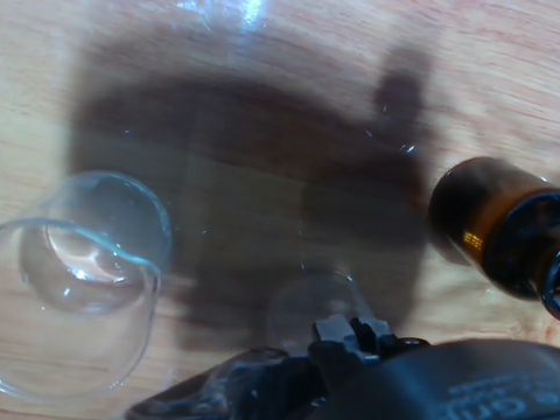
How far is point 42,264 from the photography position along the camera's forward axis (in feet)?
0.975

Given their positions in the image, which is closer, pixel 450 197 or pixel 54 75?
pixel 54 75

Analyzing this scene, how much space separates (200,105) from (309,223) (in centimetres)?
9.2

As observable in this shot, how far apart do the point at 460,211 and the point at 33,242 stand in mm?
232

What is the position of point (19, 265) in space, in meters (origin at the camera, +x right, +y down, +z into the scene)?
(-0.149, 0.032, 0.296)

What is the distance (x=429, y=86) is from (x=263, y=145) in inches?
3.77

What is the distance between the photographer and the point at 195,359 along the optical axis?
12.91 inches

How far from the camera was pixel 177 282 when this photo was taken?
0.311 meters

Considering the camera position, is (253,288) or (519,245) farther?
(253,288)

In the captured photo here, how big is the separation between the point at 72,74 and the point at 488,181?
219 millimetres

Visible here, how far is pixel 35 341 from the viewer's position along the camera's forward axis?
31.2 cm

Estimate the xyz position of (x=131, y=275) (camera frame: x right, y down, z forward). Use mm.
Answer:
(-87, 39, 305)

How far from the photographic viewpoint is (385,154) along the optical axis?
0.300 m

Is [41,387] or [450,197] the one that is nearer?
[450,197]

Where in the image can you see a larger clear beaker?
(53, 295)

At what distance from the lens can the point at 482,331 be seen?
343 mm

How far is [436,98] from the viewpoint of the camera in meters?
0.294

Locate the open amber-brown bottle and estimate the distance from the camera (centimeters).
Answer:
[523, 238], 23.1 centimeters

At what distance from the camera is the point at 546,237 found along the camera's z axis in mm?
223
